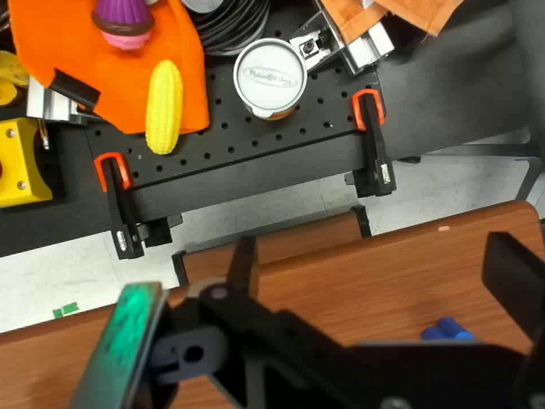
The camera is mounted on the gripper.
- How far is the can near 270,78 from me, looking through this camera, in millimetres?
- It's about 383 millimeters away.
- Can you tell me which is farther away, the black bench near 253,182 or the point at 14,296?
- It would be the point at 14,296.
- What is the distance between the camera and the point at 366,145, in millimetres?
- 421 millimeters or so.
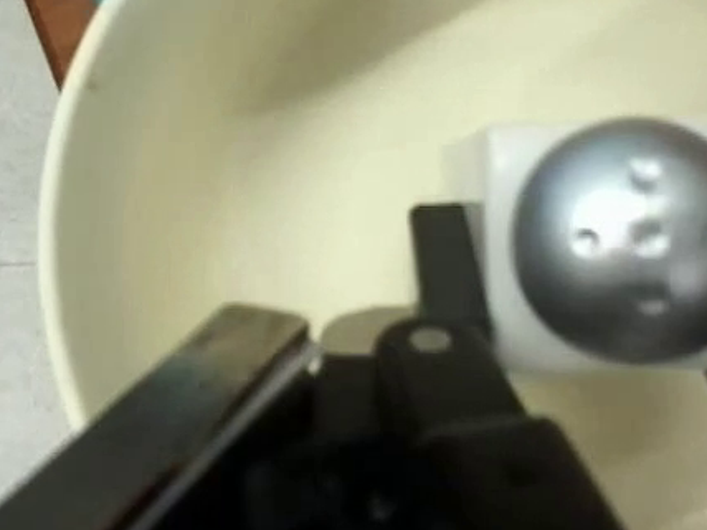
- How far is the salt cellar near 638,241 from me, looking through this camera, in millimetres?
- It's about 129 millimeters away.
- Can you tell me which is farther away, the point at 63,256 or the point at 170,515?
- It would be the point at 63,256.
- What is the distance between the camera and the point at 4,7, in millimetres?
- 1017 millimeters or so.
